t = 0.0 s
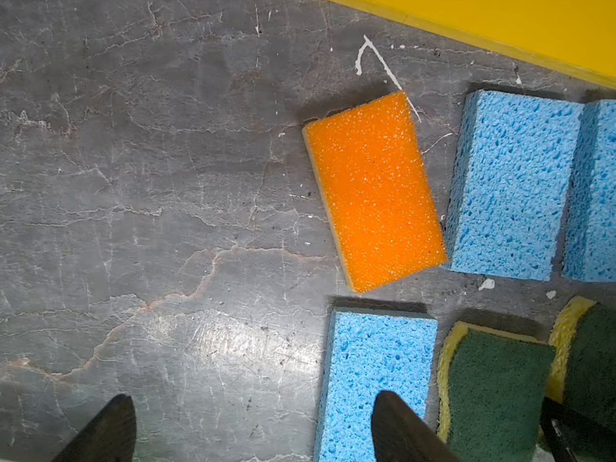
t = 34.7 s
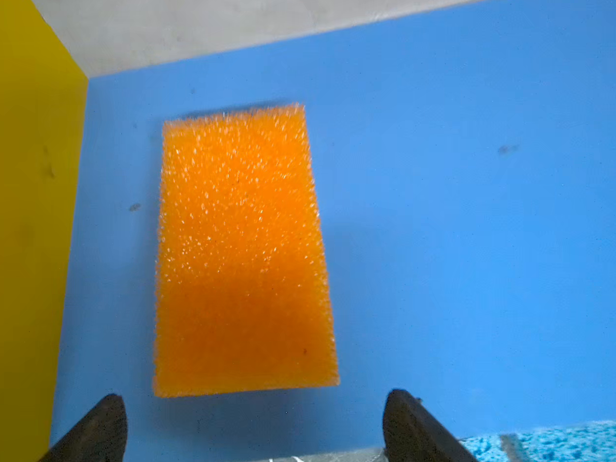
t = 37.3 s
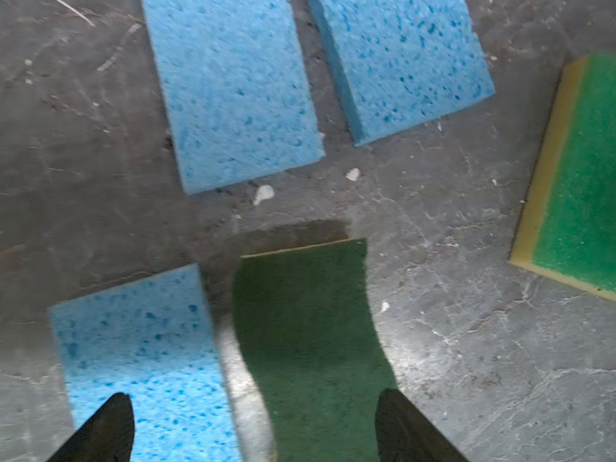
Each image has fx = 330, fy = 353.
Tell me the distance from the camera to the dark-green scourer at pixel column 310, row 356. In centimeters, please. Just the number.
16.1
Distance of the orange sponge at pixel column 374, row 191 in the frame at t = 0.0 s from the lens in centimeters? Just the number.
23.3
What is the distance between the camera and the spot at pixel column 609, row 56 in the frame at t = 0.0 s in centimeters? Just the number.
26.7
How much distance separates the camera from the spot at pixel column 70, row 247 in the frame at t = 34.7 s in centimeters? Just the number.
15.0
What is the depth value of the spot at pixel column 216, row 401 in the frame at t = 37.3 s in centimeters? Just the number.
16.0
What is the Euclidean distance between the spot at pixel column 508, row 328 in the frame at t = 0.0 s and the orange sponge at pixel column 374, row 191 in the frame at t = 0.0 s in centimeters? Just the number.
15.7
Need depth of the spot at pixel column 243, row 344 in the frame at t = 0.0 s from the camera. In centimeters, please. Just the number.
24.6
